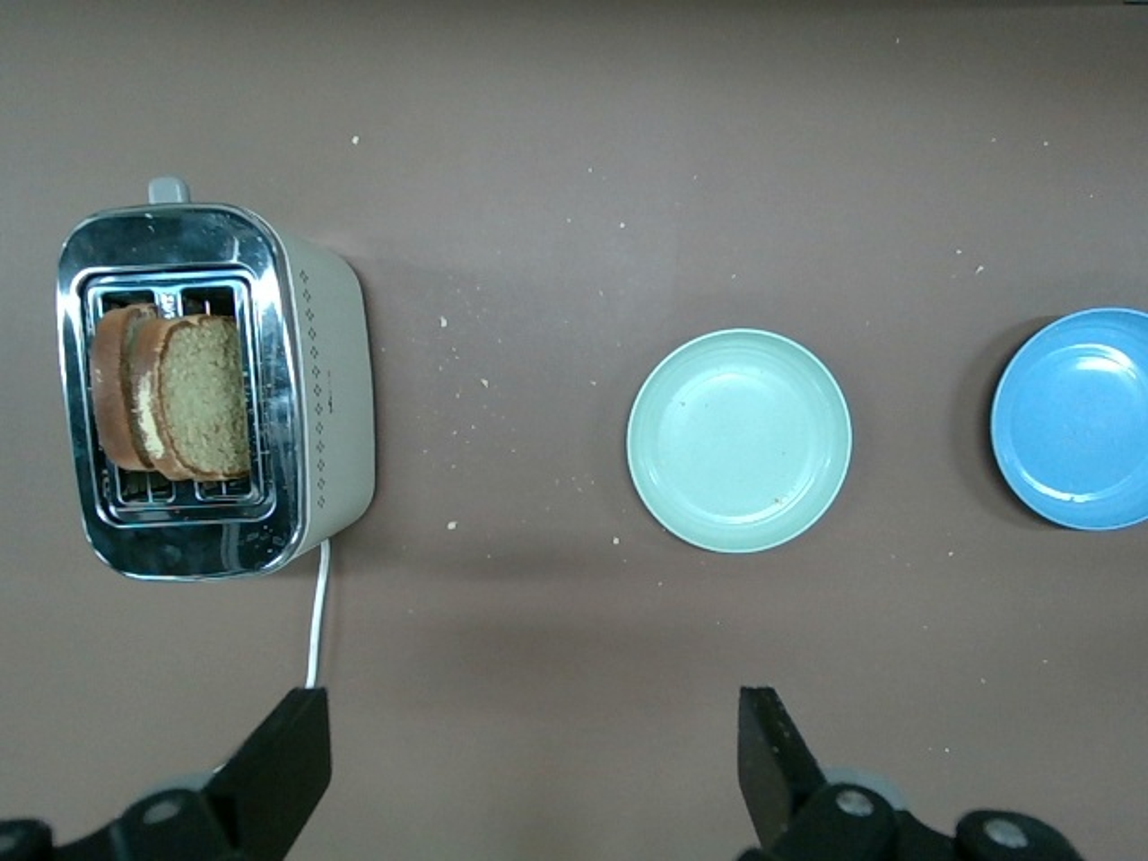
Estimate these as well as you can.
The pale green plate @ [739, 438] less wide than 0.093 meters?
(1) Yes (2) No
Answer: 2
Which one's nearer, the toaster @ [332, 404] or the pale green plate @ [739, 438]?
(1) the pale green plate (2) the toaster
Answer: 2
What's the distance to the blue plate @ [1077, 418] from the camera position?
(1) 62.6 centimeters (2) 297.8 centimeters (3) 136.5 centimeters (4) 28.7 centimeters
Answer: 1
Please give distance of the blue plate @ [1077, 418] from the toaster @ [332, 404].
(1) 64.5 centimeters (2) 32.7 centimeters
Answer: 1
